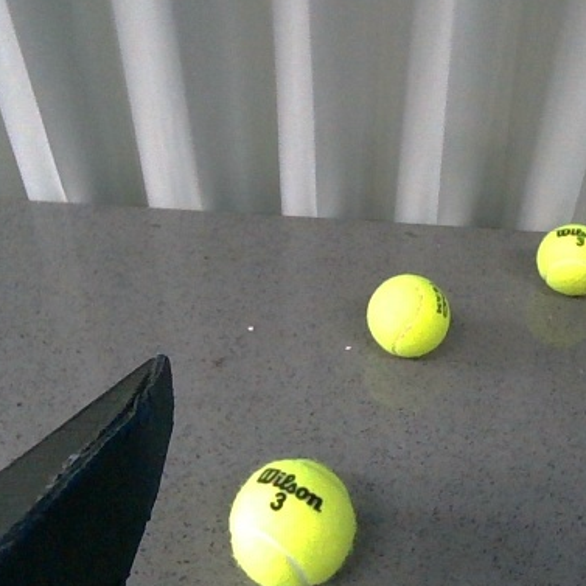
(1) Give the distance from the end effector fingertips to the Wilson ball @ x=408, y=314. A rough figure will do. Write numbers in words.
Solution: Three hundred eighty millimetres.
